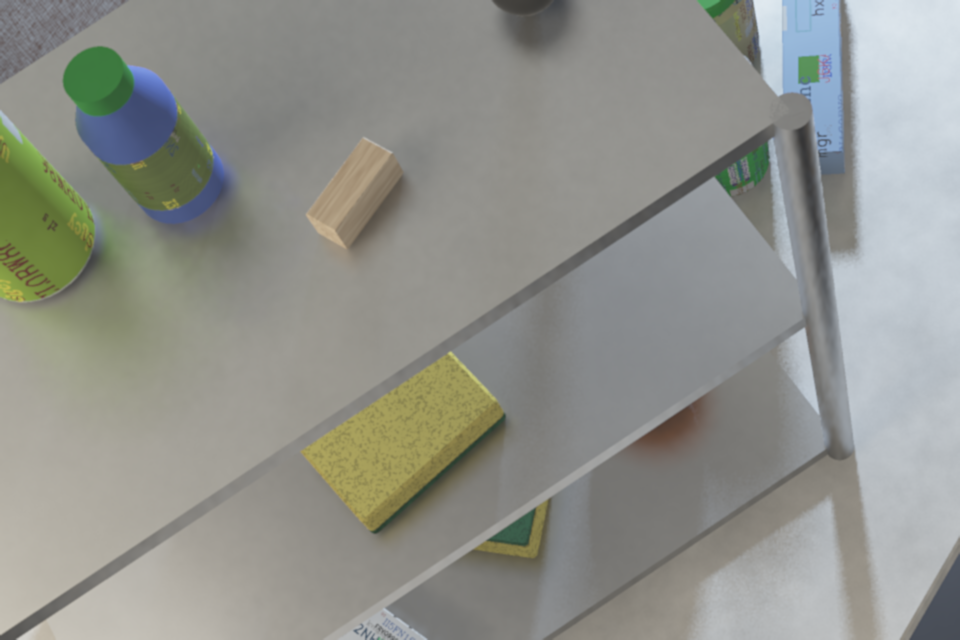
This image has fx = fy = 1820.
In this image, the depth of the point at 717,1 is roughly 53.0 in.
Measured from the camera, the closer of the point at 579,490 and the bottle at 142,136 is the bottle at 142,136.
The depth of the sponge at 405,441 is 42.5 in.
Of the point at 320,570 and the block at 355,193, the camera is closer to the block at 355,193.
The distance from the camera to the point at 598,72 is 35.6 in.
